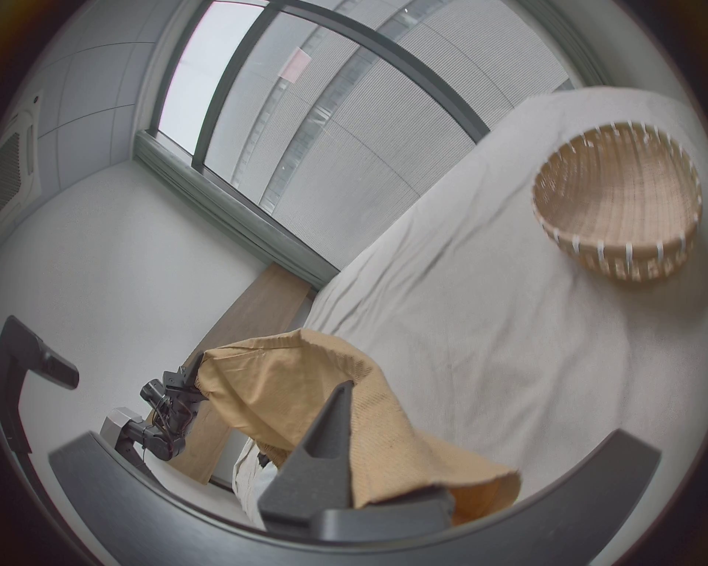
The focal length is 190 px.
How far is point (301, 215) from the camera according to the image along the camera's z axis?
142.3 centimetres

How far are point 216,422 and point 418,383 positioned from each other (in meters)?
1.01

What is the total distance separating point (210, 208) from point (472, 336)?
181.8cm

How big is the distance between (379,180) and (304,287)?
3.312ft

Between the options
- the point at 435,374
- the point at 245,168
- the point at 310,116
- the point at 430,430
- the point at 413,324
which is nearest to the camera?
the point at 430,430

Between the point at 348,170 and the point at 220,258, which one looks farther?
the point at 220,258

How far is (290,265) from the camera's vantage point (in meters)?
1.50

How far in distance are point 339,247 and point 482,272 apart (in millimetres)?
1274

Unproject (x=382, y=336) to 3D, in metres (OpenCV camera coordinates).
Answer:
(0.076, 0.135, 0.479)

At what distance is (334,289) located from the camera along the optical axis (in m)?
1.27

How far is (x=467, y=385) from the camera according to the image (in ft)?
0.73

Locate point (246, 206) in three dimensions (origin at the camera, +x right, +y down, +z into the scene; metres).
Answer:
(-0.874, -0.631, 1.371)

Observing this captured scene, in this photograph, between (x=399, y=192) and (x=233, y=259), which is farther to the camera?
(x=233, y=259)

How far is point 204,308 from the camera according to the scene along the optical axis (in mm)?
1033

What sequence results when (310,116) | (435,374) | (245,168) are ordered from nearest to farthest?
(435,374) < (310,116) < (245,168)

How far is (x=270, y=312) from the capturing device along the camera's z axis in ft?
4.12

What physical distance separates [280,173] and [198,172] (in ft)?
2.45

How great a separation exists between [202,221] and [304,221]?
924 mm

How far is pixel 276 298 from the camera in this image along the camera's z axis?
1.35 metres

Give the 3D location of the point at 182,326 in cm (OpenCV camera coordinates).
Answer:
(-101.6, 25.4, 88.6)

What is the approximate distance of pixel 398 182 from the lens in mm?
1140

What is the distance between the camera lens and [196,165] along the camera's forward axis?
4.046 ft

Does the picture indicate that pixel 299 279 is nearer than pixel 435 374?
No
